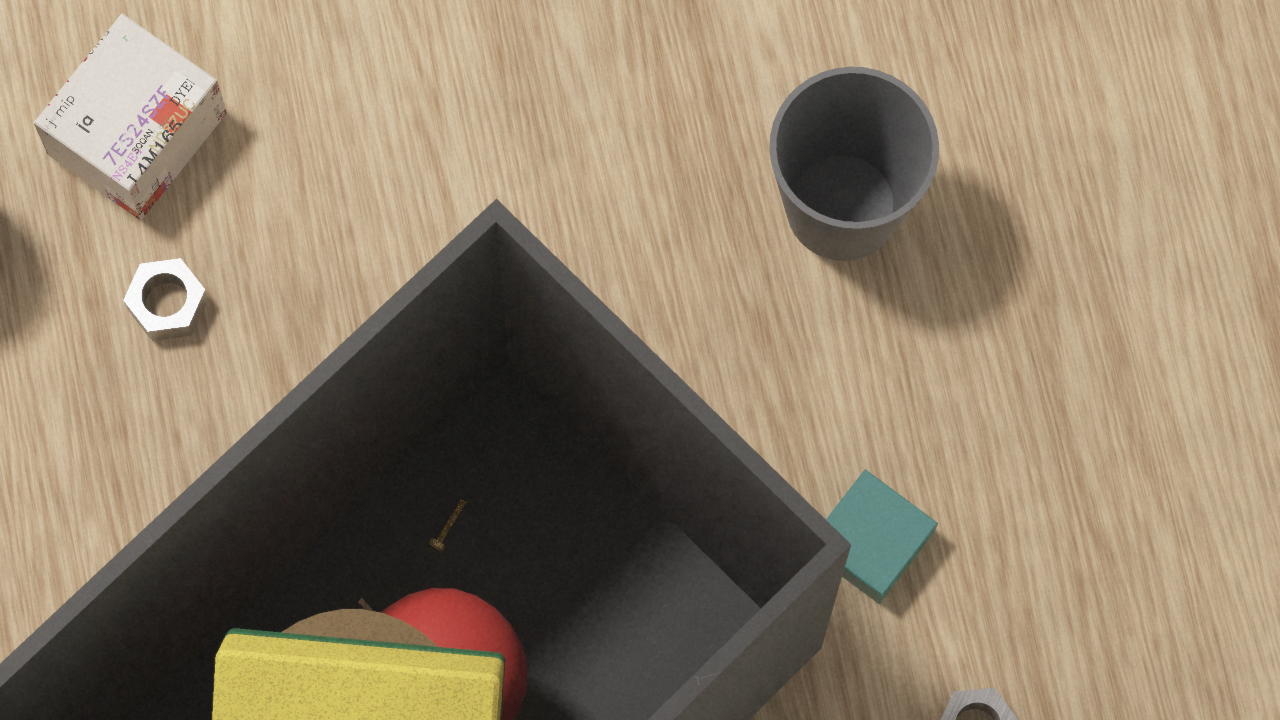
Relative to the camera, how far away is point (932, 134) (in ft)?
5.665

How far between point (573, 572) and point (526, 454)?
5.8cm

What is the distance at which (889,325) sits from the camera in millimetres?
1796

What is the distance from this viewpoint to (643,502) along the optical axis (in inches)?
69.71

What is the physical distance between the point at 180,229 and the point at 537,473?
0.201 meters

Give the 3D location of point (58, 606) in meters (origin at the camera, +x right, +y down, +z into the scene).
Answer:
(-0.260, 0.110, 1.759)

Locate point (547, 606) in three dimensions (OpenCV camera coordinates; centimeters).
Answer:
(-4.1, 11.0, 175.8)

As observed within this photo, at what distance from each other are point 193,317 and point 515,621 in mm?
201

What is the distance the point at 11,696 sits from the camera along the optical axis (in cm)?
155.1

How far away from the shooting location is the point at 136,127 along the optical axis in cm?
176.6

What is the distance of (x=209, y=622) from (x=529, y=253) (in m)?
0.259

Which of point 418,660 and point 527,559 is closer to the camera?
point 418,660

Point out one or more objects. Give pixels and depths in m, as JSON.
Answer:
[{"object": "cup", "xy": [851, 159], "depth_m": 1.812}, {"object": "bolt", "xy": [447, 527], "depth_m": 1.762}]

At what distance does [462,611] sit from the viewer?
1.649 metres

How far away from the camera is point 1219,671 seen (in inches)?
69.14

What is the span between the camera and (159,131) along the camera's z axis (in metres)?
1.766

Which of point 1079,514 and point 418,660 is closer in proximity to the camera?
point 418,660
